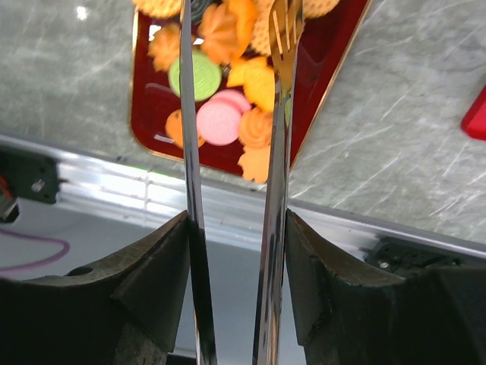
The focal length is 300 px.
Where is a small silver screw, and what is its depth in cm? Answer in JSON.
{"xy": [39, 184], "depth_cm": 35.0}
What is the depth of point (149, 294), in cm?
8.5
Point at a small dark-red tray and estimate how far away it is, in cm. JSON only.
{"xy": [328, 36], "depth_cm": 24.3}
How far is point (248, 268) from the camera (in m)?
0.43
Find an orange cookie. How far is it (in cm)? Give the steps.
Location: (254, 161)
Opposite edges: (254, 148), (254, 179)
Span in pixels = 179 - 148 = 31 px
Actual span: about 3.2 cm
Distance = focal length * actual span / span in pixels = 300 * 3.2 / 31 = 31.0 cm
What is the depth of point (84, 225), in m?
0.40
